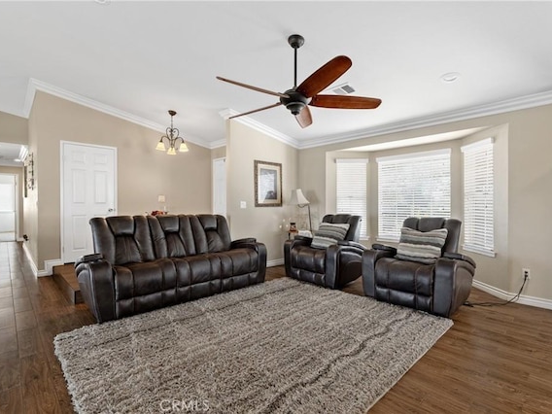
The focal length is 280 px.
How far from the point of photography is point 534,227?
137 inches

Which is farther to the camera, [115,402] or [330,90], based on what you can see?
[330,90]

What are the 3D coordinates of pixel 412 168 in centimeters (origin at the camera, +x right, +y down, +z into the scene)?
(243, -69, 514)

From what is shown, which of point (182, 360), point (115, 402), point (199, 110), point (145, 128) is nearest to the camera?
point (115, 402)

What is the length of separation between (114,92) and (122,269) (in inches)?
129

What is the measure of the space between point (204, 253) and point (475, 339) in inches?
121

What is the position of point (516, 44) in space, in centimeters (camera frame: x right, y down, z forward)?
(212, -144, 258)

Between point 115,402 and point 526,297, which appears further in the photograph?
point 526,297

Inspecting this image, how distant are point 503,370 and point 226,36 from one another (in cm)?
361

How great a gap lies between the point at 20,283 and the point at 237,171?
12.1 ft

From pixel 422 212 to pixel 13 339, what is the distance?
5.61 metres

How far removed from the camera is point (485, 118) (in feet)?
12.9

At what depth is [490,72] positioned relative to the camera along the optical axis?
3052mm

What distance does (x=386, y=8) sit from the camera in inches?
88.5

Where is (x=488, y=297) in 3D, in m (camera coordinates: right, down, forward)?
(2.72, 1.17, 3.74)

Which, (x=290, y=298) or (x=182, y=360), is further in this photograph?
(x=290, y=298)

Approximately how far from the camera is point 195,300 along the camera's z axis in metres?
3.30

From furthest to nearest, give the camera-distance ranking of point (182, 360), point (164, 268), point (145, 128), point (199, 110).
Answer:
point (145, 128) > point (199, 110) > point (164, 268) > point (182, 360)

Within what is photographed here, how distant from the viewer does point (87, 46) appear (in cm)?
323

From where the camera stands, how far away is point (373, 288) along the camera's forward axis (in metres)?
3.44

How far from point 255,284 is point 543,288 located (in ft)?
11.4

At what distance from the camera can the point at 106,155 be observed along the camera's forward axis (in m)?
5.30

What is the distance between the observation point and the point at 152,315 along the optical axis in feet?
9.39
